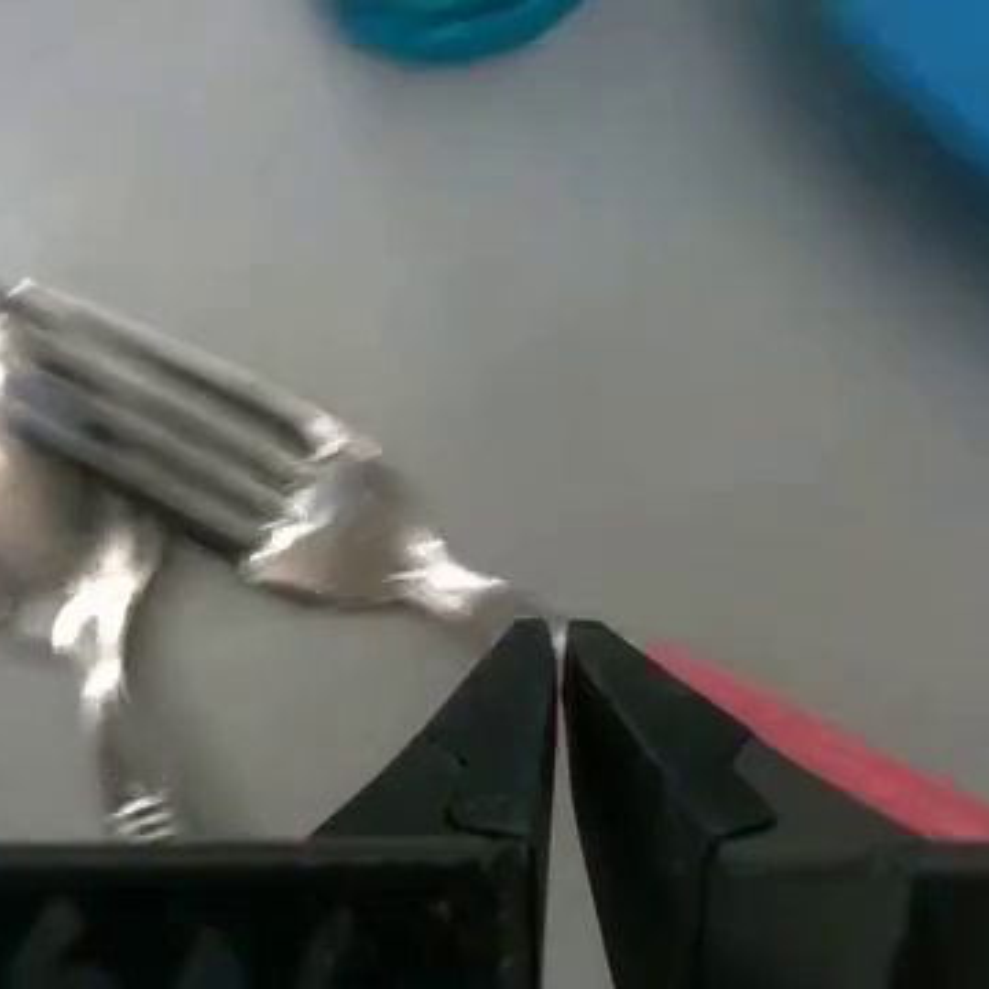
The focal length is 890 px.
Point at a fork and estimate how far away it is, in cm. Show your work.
Position in the image: (278, 482)
Opposite edges: (228, 556), (319, 409)
Size in the image = √((319 − 228)² + (556 − 409)²) = 173 px
Real size ≈ 2.6 cm
Depth = focal length × real size ÷ size in the image = 890 × 2.6 ÷ 173 = 13.4 cm
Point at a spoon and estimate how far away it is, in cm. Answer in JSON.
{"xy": [39, 550], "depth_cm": 13.5}
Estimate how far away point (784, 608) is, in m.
0.120
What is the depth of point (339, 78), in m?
0.151
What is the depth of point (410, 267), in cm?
14.1
